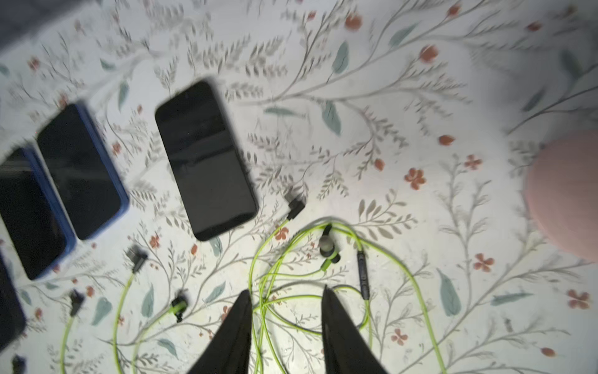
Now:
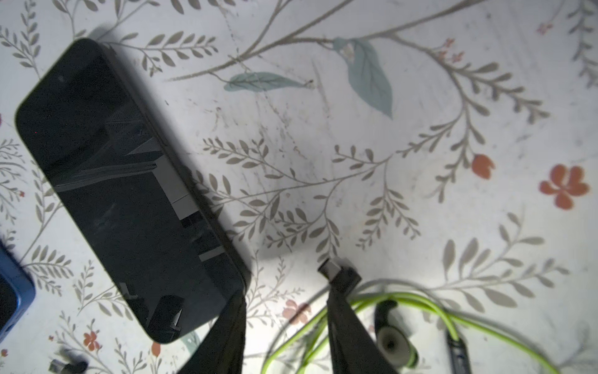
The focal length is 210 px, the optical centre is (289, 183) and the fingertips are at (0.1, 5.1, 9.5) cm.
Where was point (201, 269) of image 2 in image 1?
[233, 199]
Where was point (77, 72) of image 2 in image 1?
[195, 95]
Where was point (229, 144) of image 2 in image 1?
[260, 138]
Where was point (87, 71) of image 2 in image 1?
[200, 95]
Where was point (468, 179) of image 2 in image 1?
[372, 170]
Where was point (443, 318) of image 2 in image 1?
[356, 240]
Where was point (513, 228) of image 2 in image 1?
[392, 196]
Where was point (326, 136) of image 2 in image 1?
[308, 140]
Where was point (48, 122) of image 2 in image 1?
[172, 115]
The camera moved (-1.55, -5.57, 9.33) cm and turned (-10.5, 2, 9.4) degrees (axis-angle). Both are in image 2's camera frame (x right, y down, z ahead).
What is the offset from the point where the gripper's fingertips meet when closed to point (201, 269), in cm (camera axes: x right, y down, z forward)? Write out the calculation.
In image 1: (233, 199)
Lens distortion: small
With the camera's turn undone = (233, 199) rotated by (10.5, -2, -9.4) degrees = (225, 170)
Parallax in y = 170 - 269 = -99 px
Pixels from centre = 170 - 183 = -13 px
Depth = (focal length * move down - pixels from centre * move ahead) / parallax = (210 * (-5.57) - (-13) * 9.33) / (-99) = (-1169.7 - (-121.29)) / (-99) = -1048.41 / (-99) = 10.6 cm
Right of the camera: about -4.5 cm
Down from the camera: about 4.0 cm
Offset = (right, down, depth) - fingertips = (-4.5, 4.0, 10.6) - (0.1, 5.1, 9.5) = (-4.6, -1.1, 1.1) cm
Would closing now pinch that exact spot? maybe
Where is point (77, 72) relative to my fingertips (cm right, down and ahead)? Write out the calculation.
In image 1: (195, 95)
Lens distortion: small
With the camera's turn undone = (195, 95) rotated by (10.5, -2, -9.4) degrees = (158, 63)
Parallax in x = 158 - 77 = 81 px
Pixels from centre = 158 - 289 = -131 px
Depth = (focal length * move right - pixels from centre * move ahead) / parallax = (210 * (-1.55) - (-131) * 9.33) / 81 = (-325.5 - (-1222.23)) / 81 = 896.73 / 81 = 11.1 cm
Right of the camera: about -11.3 cm
Down from the camera: about -5.4 cm
Offset = (right, down, depth) - fingertips = (-11.3, -5.4, 11.1) - (0.1, 5.1, 9.5) = (-11.4, -10.5, 1.6) cm
Would closing now pinch that exact spot? no
